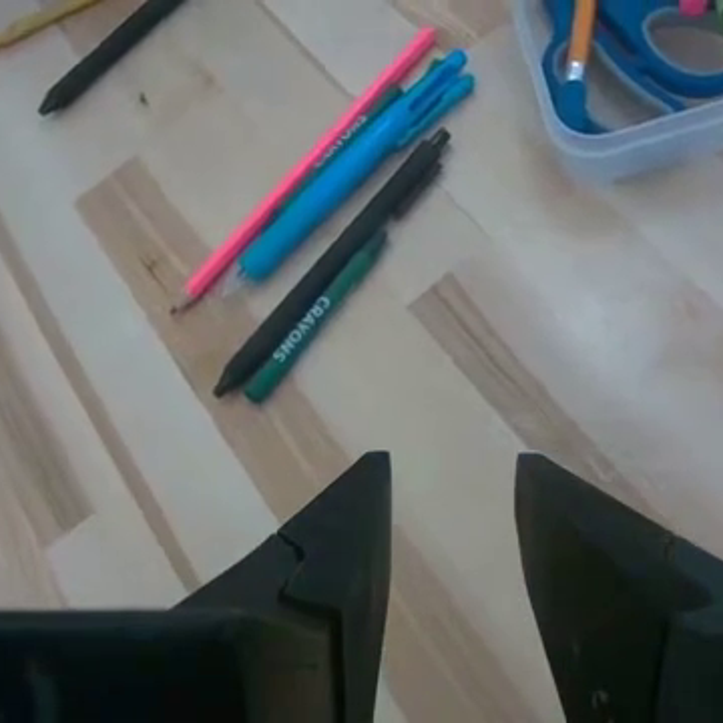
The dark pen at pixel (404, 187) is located 19 centimeters from the end effector's fingertips.
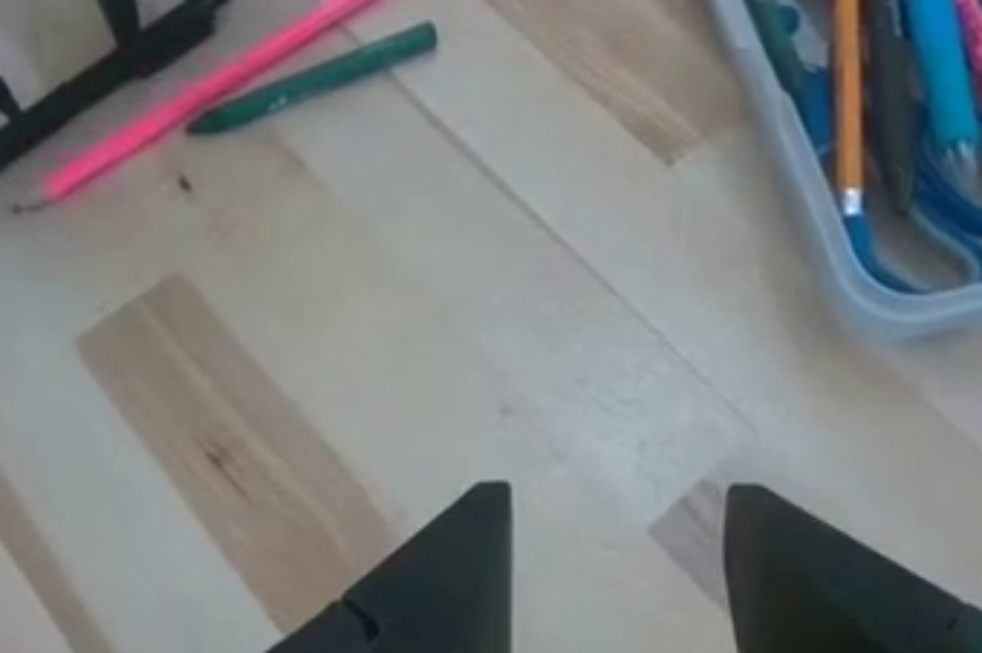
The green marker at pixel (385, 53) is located 25 centimeters from the end effector's fingertips.
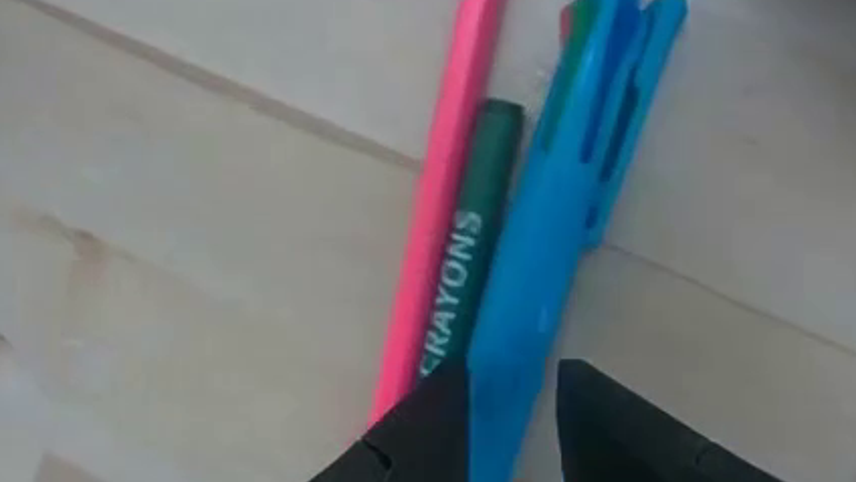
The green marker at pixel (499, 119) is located 5 centimeters from the end effector's fingertips.
